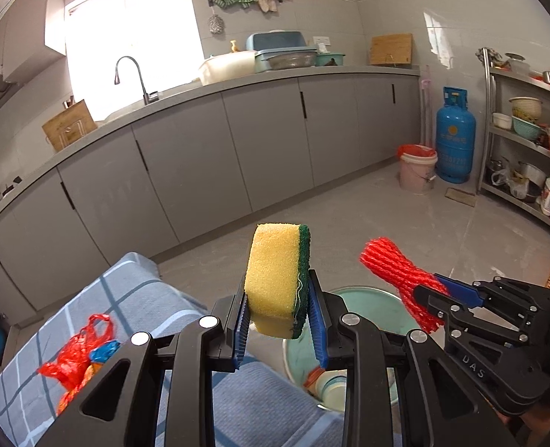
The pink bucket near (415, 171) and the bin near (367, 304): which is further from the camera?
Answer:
The pink bucket.
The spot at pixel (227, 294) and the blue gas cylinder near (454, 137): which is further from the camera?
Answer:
The blue gas cylinder near (454, 137).
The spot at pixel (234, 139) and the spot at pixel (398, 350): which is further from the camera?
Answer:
The spot at pixel (234, 139).
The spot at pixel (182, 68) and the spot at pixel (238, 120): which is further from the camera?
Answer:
The spot at pixel (182, 68).
